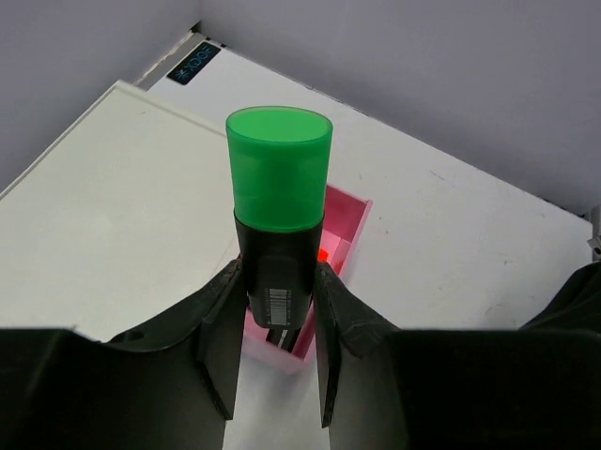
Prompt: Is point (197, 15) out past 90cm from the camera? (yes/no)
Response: no

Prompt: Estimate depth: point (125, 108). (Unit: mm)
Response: 315mm

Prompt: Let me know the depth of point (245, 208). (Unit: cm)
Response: 10.4cm

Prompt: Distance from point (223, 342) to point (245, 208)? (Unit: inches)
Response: 1.5in

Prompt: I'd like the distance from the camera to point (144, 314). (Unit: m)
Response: 0.239m

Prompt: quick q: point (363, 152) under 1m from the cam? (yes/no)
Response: yes

